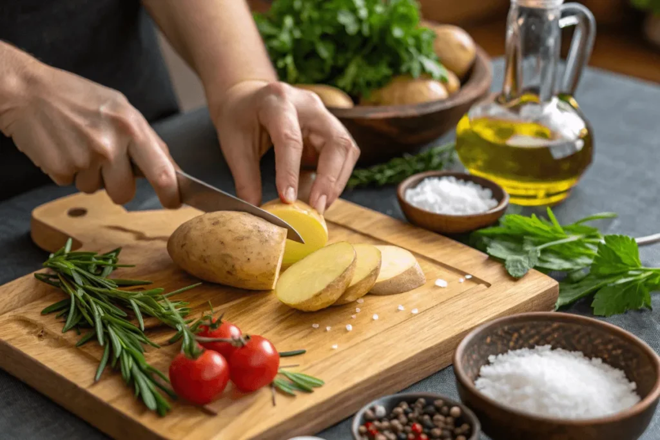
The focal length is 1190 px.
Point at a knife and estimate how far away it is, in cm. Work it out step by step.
Pixel: (223, 202)
Opposite edges: (179, 184), (304, 242)
Apparent size = sqrt((304 - 179)^2 + (242 - 184)^2) = 138 px
Real size ≈ 10.4 cm
Distance = focal length * real size / apparent size = 1190 * 10.4 / 138 = 89.7 cm
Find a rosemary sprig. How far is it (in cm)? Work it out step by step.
Pixel: (112, 317)
Opposite edges: (62, 248), (174, 397)
Apparent size = sqrt((174 - 62)^2 + (397 - 248)^2) = 186 px
Real size ≈ 12.6 cm
Distance = focal length * real size / apparent size = 1190 * 12.6 / 186 = 80.6 cm
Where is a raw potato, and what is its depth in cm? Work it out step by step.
Pixel: (230, 249)
Opposite edges: (168, 241), (281, 256)
Apparent size = sqrt((281 - 168)^2 + (256 - 241)^2) = 114 px
Real size ≈ 8.1 cm
Distance = focal length * real size / apparent size = 1190 * 8.1 / 114 = 84.6 cm
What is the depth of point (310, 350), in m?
0.779
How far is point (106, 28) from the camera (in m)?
1.101
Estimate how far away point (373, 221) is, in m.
0.959
